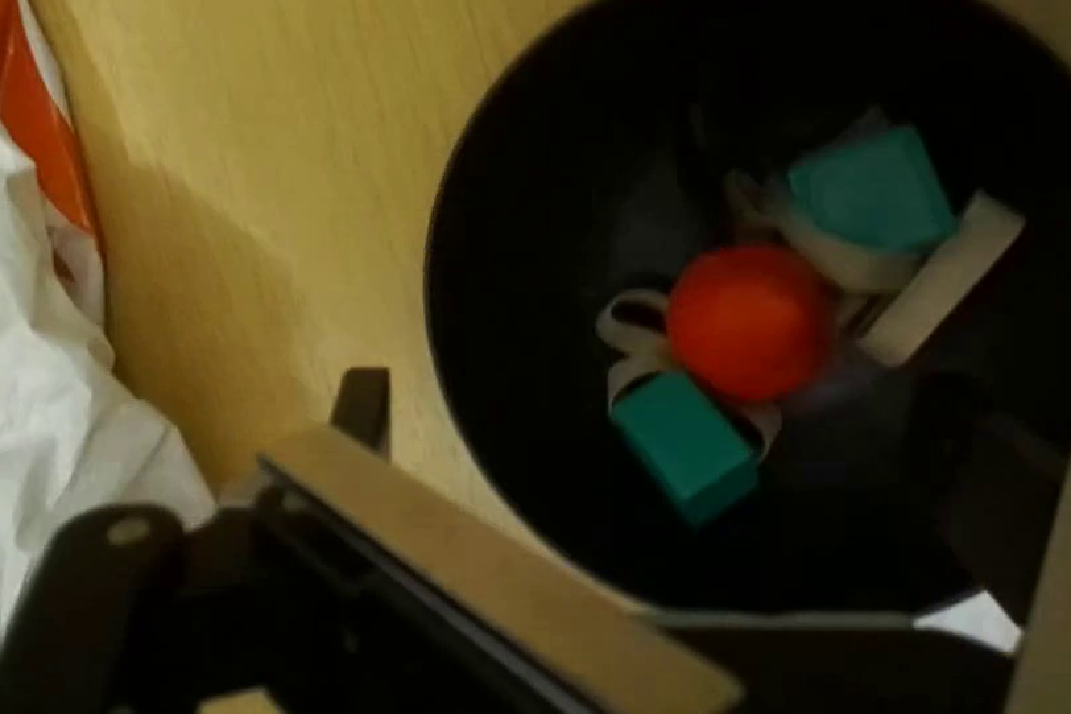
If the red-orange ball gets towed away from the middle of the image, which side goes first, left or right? right
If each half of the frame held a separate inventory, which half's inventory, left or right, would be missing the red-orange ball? left
